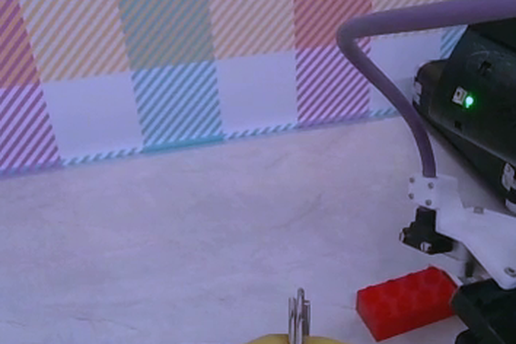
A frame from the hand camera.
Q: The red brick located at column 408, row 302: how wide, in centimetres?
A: 3.5cm
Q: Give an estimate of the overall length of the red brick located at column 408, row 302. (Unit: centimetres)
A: 7.0cm
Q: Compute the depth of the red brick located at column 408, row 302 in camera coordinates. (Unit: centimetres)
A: 38.3cm
